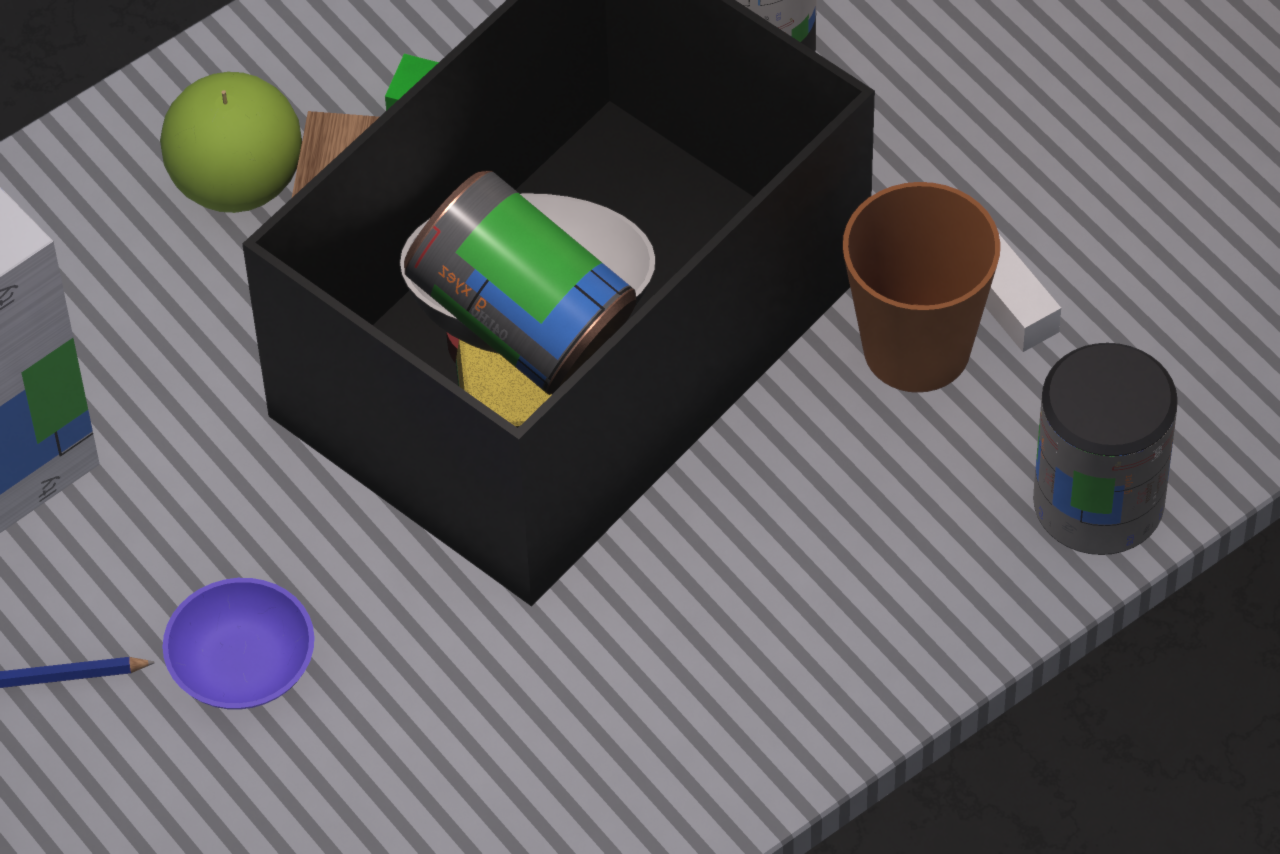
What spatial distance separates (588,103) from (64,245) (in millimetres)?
320

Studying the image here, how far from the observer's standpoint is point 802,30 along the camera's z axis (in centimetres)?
288.9

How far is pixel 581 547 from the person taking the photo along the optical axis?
2741mm

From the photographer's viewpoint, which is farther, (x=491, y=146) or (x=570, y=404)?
(x=491, y=146)

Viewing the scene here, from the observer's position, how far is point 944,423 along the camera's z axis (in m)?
2.79

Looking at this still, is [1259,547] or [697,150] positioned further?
[1259,547]

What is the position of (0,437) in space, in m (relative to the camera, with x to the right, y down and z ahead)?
(-0.353, 0.006, 2.698)

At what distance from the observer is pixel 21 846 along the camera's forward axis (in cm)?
265.4

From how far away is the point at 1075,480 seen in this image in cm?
268.2

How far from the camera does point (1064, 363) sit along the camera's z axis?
105.55 inches

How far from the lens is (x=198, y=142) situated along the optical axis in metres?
2.83

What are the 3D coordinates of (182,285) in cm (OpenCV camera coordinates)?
(-26.7, -8.3, 285.7)

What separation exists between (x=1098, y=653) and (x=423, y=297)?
95.3cm

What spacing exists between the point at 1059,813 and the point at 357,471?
85.9 centimetres

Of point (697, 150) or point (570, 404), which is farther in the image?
point (697, 150)

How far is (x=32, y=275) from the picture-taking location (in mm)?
2614

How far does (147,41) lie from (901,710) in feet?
4.46
